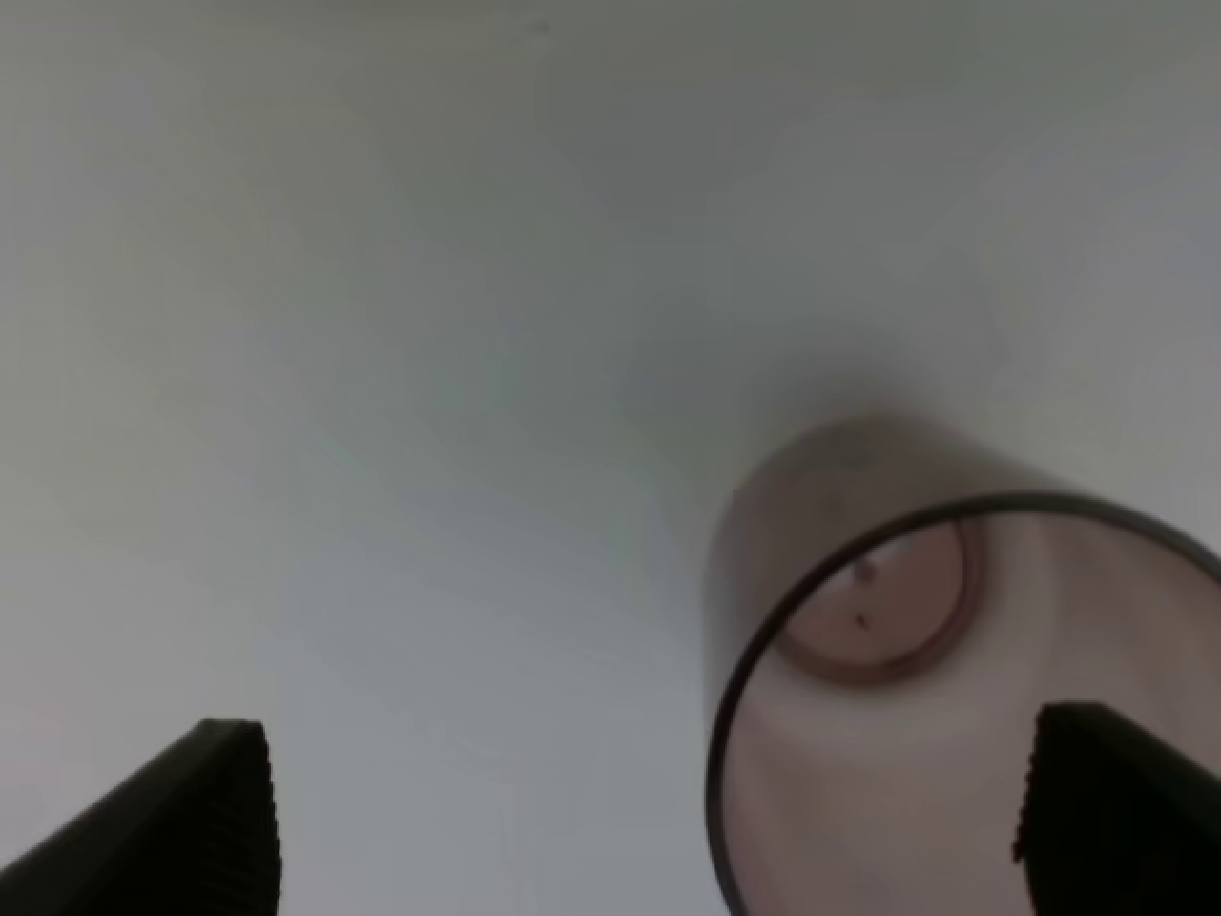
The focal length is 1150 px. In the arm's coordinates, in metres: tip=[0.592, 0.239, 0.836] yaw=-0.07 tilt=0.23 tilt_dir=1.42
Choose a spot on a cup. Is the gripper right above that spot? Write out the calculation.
Cup: at (954, 668)
Going straight down, the gripper lands at: (627, 530)
Error right in the picture ≈ 0.063 m
Error up in the picture ≈ -0.028 m
Picture right, in the arm's axes = (cos(yaw), sin(yaw)) = (cos(-0.07), sin(-0.07)) = (0.998, -0.070)
Picture up, in the arm's axes = (-sin(yaw), cos(yaw)) = (0.070, 0.998)
Move = error right * picture right + error up * picture up = 0.063 * (0.998, -0.070) + (-0.028) * (0.070, 0.998) = (0.061, -0.032) m
Goal = tip + move = (0.592, 0.239) + (0.061, -0.032) = (0.653, 0.207) m
Distance to move = sqrt(0.061^2 + (-0.032)^2) = 0.069 m
Lined up (within 0.02 m)? 0.069 >= 0.02, so no
